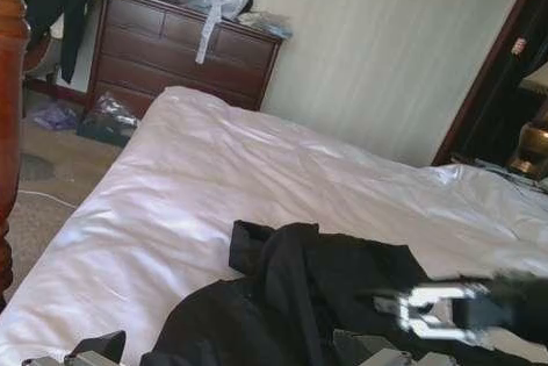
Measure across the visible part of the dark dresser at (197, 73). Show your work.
True span ≈ 112.7 cm
Edges: (97, 42), (263, 93)
Span in pixels = √((263 − 97)² + (93 − 42)²) = 174 px
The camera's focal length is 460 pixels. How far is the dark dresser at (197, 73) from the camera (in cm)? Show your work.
Distance = focal length × true span / span in pixels = 460 × 112.7 / 174 = 297.9 cm
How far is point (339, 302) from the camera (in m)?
0.499
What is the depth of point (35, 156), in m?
2.354
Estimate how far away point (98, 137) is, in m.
2.868
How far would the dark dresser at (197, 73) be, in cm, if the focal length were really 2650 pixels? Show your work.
Distance = focal length × true span / span in pixels = 2650 × 112.7 / 174 = 1716.4 cm
